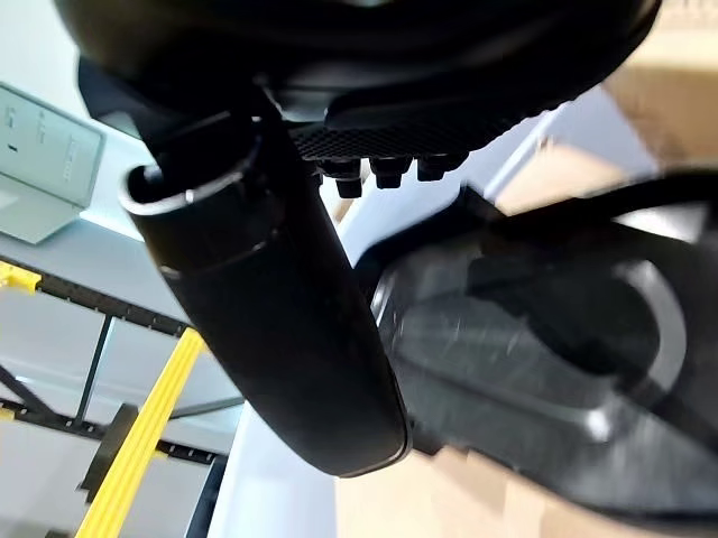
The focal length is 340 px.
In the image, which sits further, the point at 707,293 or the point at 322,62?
the point at 707,293

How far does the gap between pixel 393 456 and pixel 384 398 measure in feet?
0.064

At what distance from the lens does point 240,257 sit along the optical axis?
0.052 meters

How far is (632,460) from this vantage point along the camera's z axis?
0.127 meters

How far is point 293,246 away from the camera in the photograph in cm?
5.3

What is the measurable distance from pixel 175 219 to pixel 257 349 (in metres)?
0.025

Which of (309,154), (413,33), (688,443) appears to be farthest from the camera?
(688,443)

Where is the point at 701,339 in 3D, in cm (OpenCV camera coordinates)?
(13.4, 2.3, 13.1)

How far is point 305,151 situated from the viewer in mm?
68

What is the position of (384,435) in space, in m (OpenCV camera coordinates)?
(0.006, 0.036, 0.078)

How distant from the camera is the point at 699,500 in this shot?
109 millimetres

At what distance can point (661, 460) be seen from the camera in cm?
12.1

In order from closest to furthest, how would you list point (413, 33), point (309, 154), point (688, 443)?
1. point (413, 33)
2. point (309, 154)
3. point (688, 443)

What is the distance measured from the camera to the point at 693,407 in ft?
0.403

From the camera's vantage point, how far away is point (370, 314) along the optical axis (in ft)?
0.235

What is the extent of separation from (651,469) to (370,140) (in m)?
0.152

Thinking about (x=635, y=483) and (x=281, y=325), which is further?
(x=635, y=483)

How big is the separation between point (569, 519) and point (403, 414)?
0.336 ft

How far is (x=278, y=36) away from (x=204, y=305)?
0.040m

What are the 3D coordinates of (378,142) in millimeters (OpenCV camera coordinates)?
(4, -26, 64)

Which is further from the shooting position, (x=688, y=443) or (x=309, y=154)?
(x=688, y=443)

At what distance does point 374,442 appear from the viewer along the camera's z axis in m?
0.078

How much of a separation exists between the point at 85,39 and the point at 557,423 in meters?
0.189
